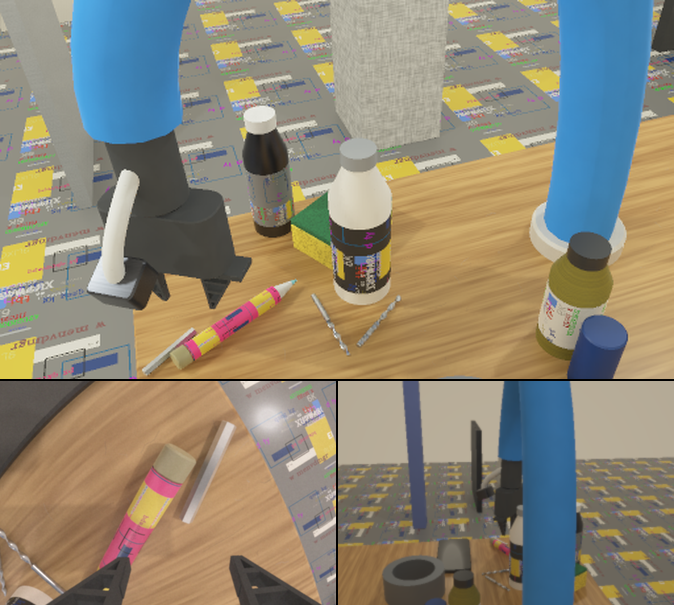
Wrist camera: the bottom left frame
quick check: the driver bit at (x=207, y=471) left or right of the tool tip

right

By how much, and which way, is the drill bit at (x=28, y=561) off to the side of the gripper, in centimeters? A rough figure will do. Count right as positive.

-11

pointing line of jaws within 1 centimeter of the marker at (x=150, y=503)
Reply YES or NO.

NO.

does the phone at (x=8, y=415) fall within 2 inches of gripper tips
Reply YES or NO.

NO.

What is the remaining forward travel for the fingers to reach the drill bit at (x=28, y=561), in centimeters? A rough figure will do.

4

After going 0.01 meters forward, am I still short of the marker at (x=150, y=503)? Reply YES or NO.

YES.

